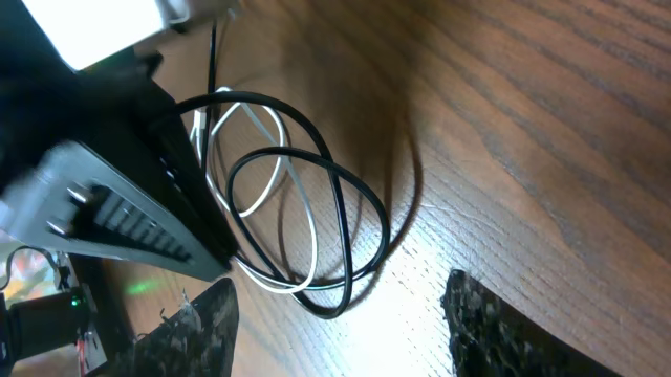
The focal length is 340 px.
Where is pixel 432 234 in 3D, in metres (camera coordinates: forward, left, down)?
(0.176, -0.052, 0.024)

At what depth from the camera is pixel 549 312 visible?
14.5 cm

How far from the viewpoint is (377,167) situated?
195 millimetres

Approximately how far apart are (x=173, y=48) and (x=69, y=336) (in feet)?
1.147

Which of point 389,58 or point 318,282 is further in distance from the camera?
point 318,282

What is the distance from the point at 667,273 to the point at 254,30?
0.889 ft

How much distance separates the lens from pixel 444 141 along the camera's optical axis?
17.2 cm

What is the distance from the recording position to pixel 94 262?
1.458ft

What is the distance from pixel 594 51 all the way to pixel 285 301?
0.220 metres

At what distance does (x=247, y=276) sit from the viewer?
10.46 inches

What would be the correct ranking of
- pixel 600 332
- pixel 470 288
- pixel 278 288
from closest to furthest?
pixel 470 288, pixel 600 332, pixel 278 288

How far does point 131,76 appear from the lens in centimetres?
14.1

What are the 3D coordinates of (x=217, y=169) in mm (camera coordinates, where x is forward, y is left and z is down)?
(287, 97, -15)

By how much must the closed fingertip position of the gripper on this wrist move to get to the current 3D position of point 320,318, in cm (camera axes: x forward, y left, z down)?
(12.7, 0.8, 5.1)

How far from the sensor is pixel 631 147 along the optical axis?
0.128m

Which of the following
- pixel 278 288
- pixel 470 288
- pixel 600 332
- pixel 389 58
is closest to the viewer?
pixel 470 288

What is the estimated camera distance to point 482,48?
0.525ft

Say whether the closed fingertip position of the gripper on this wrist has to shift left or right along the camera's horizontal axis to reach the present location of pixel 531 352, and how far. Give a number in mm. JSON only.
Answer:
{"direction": "right", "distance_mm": 33}

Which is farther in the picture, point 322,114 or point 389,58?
point 322,114

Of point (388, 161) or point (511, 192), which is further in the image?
point (388, 161)

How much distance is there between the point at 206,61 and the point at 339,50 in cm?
14.5

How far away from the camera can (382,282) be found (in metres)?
0.194

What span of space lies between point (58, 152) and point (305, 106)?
0.146 metres

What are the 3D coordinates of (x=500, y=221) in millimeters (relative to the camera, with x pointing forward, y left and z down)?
(156, -78, 16)

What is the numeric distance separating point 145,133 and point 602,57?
0.601ft

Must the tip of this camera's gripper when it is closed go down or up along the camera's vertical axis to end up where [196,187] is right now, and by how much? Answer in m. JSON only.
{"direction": "up", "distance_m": 0.034}

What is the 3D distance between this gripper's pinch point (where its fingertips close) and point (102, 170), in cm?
8.7
